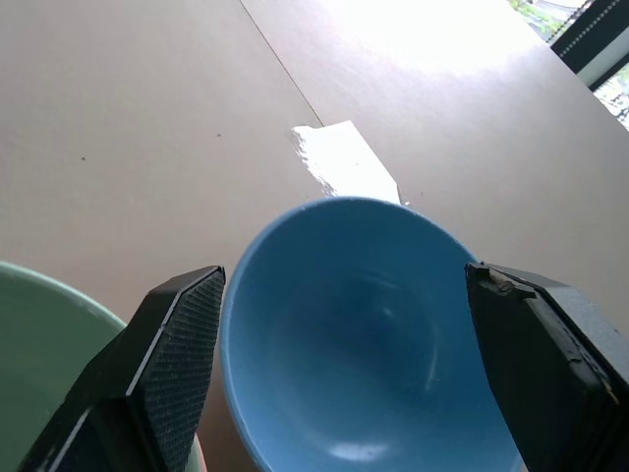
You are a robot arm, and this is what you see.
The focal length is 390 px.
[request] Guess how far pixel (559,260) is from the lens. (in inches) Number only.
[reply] 12.0
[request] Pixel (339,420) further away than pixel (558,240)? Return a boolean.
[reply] false
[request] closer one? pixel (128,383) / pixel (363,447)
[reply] pixel (128,383)
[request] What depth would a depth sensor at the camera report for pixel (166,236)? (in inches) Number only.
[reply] 7.6
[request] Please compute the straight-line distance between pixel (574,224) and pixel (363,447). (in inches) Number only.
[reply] 11.3
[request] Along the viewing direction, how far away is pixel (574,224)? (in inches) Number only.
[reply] 13.2
